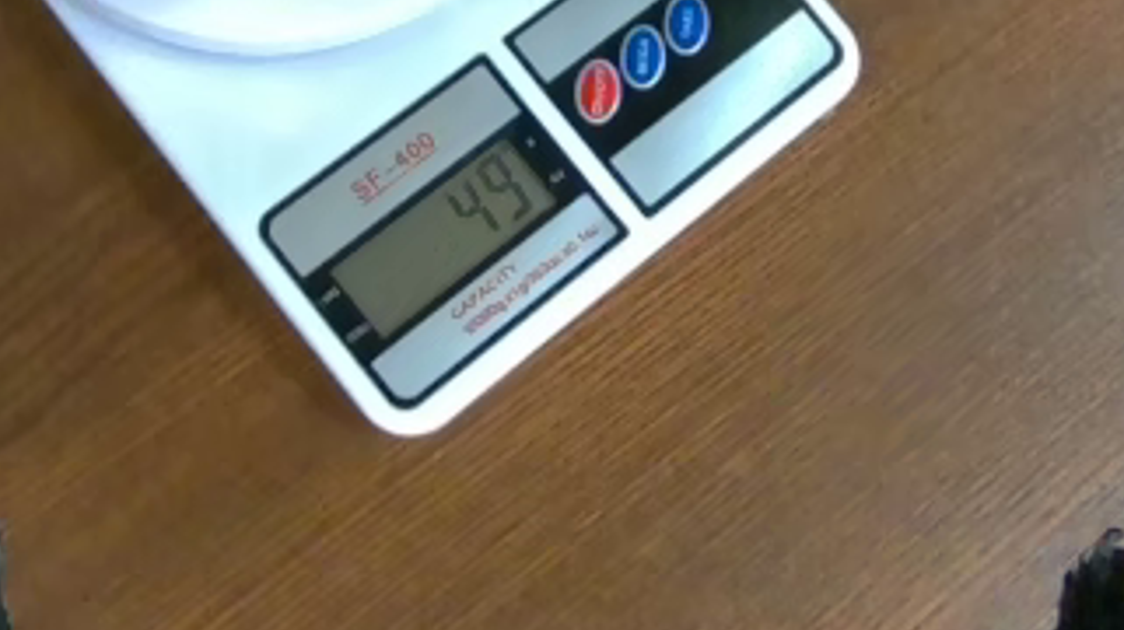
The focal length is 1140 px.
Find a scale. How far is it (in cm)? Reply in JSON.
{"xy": [456, 106], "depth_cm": 27.2}
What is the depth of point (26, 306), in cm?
27.5
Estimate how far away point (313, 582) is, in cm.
26.1
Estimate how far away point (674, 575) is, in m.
0.265
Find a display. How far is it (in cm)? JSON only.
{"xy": [488, 201], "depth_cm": 26.9}
